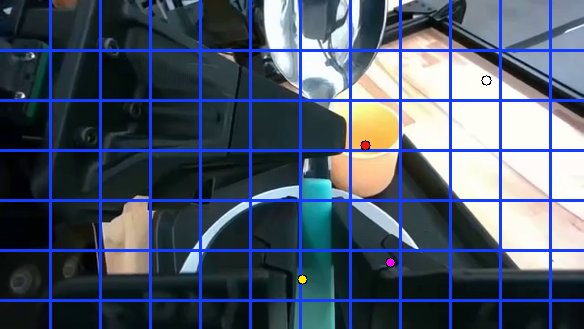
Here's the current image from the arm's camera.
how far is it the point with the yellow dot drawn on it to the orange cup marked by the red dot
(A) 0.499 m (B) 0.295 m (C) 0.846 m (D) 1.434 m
B
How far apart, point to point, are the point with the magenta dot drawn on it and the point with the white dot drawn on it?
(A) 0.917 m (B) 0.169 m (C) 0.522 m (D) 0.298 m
C
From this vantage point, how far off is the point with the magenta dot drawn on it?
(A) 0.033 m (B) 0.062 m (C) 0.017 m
B
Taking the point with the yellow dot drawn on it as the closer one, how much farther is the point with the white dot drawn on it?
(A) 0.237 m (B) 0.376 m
B
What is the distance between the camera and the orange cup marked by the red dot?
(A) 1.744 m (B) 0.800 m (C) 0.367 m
C
